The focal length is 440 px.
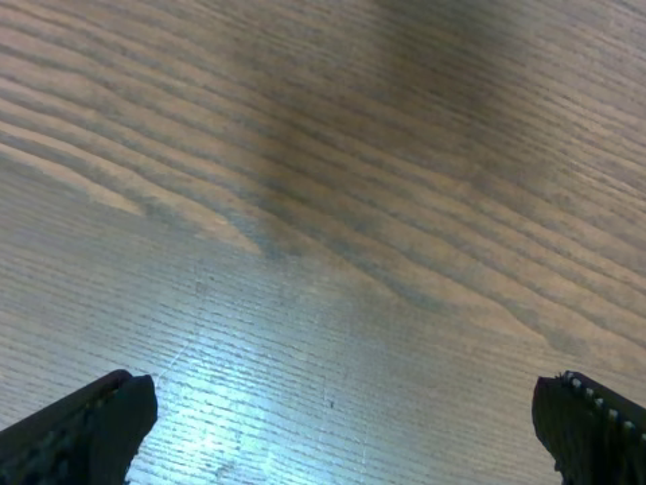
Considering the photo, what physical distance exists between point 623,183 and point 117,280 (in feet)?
0.892

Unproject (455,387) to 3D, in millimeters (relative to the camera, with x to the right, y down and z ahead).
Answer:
(70, 77, 228)

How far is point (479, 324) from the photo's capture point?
0.748 ft

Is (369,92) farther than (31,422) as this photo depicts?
Yes

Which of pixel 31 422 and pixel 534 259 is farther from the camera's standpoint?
pixel 534 259

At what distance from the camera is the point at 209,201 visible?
0.222 m

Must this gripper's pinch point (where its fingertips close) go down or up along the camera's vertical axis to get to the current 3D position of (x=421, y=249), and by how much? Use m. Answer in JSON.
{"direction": "up", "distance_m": 0.030}

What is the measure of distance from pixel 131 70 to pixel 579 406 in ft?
0.757

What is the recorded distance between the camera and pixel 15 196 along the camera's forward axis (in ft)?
0.714

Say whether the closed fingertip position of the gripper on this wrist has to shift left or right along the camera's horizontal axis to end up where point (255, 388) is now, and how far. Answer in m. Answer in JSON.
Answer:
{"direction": "left", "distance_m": 0.039}

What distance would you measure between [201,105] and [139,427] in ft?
0.535

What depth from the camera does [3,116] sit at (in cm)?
21.7

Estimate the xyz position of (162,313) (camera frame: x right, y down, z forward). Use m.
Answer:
(-0.079, 0.035, 0.221)

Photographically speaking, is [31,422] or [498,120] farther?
[498,120]

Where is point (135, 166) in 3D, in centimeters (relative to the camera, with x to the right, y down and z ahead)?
(-9.2, -3.7, 22.0)

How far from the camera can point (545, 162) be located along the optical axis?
0.229m

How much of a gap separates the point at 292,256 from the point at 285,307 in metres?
0.026

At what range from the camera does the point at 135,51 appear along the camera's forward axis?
0.219 metres

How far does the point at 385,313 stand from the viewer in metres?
0.226

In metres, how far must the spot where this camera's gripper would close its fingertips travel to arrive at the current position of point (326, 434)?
0.145

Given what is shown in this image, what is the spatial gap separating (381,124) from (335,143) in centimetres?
2.6

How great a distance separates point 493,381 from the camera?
229 millimetres

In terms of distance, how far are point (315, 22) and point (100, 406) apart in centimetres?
20.3

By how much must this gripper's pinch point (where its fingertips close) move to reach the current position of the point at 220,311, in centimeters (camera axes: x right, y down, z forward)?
(-5.6, 0.1, 12.7)

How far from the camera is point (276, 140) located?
22.3 centimetres
